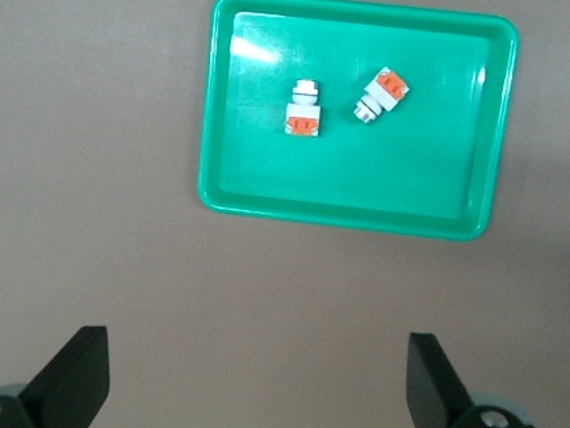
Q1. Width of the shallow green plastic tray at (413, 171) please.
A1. 33.6 cm

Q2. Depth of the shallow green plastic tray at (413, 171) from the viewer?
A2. 60.1 cm

